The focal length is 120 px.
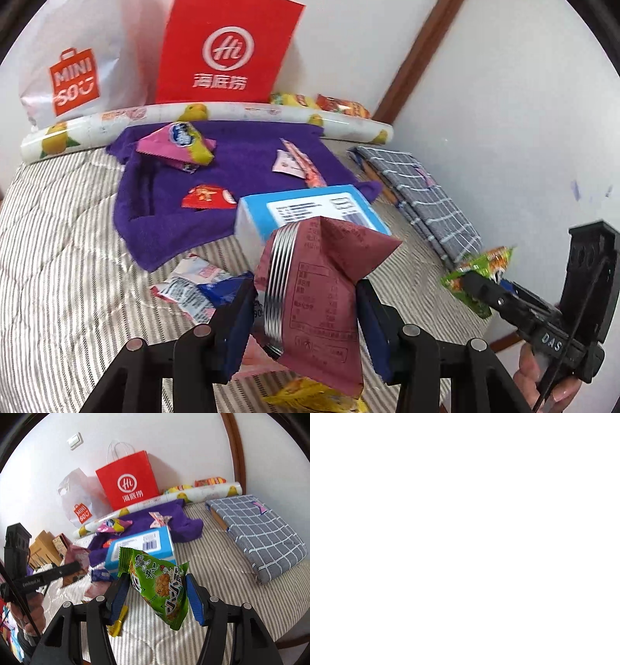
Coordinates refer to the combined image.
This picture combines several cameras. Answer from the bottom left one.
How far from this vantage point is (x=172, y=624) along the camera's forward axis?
0.304ft

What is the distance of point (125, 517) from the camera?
0.481 meters

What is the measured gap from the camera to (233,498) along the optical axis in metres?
0.358

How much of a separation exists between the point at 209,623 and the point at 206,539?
10.41 inches

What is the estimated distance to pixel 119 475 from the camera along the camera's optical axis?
1.376ft

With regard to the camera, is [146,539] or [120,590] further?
[146,539]

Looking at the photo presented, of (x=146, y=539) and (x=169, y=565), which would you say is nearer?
(x=169, y=565)

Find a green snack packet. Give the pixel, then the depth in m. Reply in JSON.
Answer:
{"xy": [160, 583], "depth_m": 0.100}

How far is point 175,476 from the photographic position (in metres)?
0.536

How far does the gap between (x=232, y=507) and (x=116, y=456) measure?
1.844 ft

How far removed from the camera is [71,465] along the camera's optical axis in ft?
1.376

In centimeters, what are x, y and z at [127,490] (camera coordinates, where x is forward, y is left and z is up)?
(46.9, 13.3, 23.9)

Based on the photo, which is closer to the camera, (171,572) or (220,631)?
(220,631)

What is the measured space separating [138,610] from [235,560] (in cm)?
22.7

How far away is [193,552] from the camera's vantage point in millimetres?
280

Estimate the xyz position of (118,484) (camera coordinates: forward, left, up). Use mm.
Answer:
(447, 166, 262)

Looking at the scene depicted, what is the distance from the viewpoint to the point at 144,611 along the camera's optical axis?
199 millimetres

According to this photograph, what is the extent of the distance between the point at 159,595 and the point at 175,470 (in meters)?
0.599
